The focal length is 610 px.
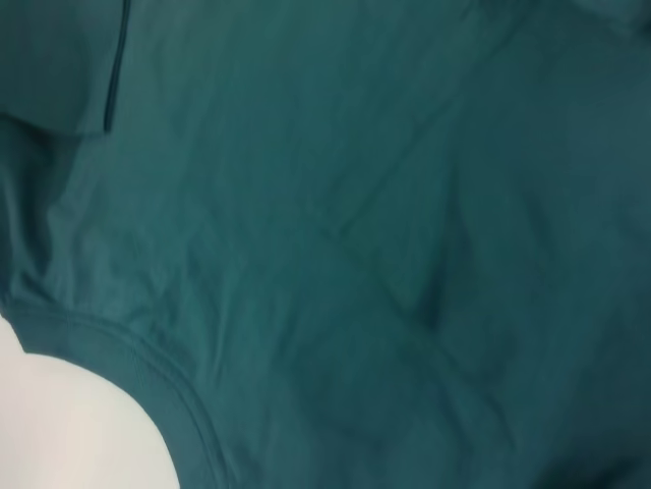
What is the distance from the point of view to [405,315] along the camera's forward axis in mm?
236

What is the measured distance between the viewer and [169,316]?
310 millimetres

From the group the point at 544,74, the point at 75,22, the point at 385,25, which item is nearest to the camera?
the point at 544,74

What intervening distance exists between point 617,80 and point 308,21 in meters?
0.15

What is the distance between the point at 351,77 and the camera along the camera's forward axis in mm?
275

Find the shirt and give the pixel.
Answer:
[356, 234]

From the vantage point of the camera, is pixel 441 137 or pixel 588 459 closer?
pixel 588 459

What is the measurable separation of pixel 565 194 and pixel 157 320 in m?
0.20

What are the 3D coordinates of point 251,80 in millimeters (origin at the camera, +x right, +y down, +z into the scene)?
(-40, -83, 310)

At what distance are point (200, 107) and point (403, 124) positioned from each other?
0.13 m

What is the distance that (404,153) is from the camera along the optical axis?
25.1 centimetres

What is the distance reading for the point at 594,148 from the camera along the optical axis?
8.22 inches

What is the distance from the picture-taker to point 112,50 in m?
0.38

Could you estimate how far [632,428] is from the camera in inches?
7.52

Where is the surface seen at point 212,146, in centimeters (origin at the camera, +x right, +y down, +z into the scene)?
(-6.1, -5.2, 31.7)

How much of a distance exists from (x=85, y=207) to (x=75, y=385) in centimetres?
10.2

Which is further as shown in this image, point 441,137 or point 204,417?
point 204,417

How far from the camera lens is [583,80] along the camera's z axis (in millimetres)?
215
